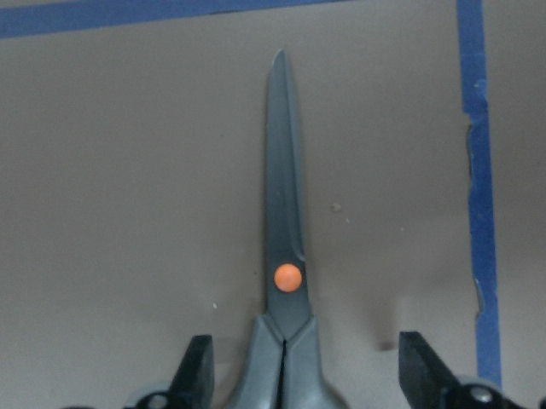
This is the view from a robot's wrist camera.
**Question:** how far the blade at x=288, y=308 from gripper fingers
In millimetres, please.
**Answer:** 24

